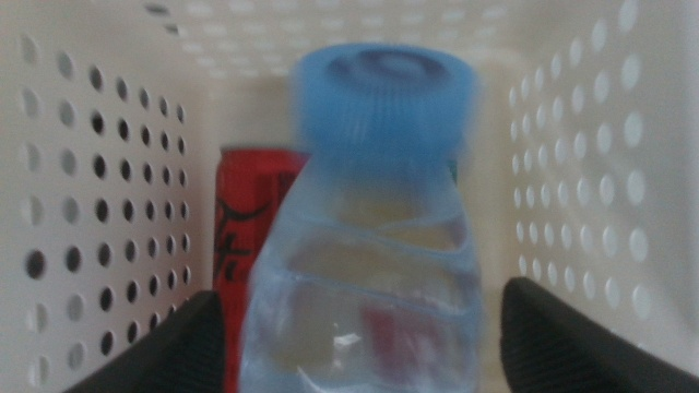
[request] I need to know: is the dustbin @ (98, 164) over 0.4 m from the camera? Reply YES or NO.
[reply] NO
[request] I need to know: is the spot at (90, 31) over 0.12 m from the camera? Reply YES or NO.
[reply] YES
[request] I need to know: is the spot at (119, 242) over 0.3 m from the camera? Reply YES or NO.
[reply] NO
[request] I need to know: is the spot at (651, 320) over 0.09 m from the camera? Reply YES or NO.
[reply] YES
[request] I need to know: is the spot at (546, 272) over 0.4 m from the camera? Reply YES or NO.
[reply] NO
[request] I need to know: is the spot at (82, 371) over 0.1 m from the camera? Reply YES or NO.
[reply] YES
